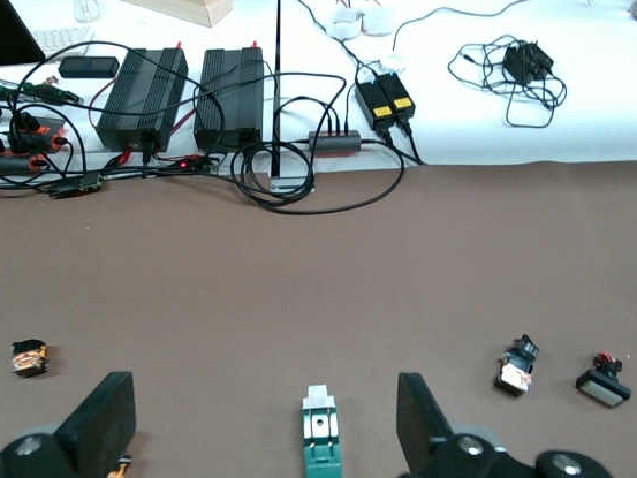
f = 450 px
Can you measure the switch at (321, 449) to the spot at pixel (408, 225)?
37.1 cm
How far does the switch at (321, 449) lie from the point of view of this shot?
52.1 cm
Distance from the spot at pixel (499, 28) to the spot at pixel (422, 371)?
84.9 cm
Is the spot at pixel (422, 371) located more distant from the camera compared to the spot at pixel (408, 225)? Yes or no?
no
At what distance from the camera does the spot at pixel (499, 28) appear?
104.5 cm
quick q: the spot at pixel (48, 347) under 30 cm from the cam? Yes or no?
no
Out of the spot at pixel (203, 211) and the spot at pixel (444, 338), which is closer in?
the spot at pixel (444, 338)
